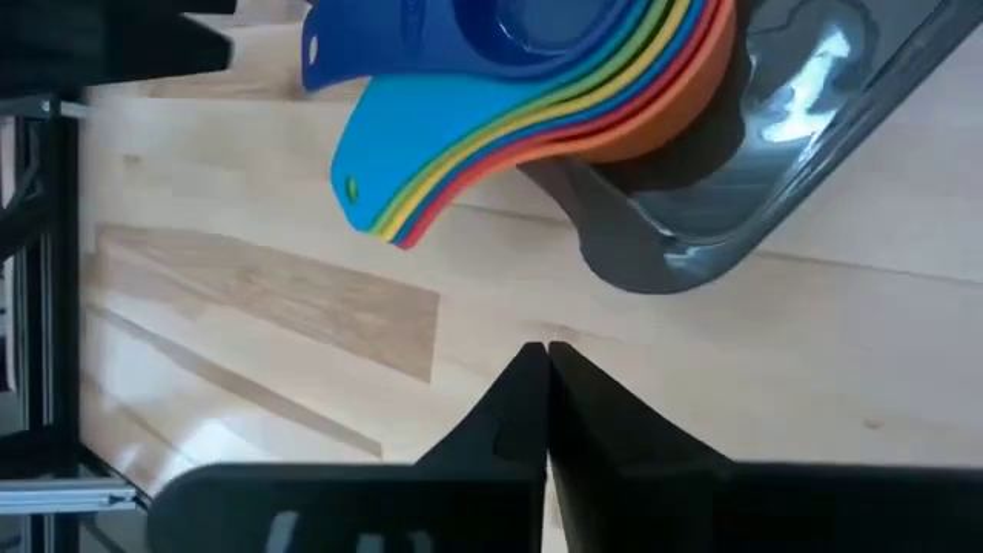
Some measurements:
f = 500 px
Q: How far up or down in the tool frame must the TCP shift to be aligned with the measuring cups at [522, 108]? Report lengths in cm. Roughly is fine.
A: up 5
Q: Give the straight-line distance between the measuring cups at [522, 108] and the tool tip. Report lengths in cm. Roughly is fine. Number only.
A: 7
